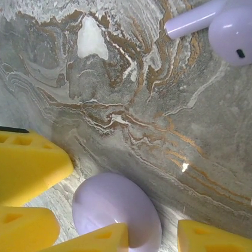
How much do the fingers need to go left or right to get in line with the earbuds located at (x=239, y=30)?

2.0cm to the right, roughly.

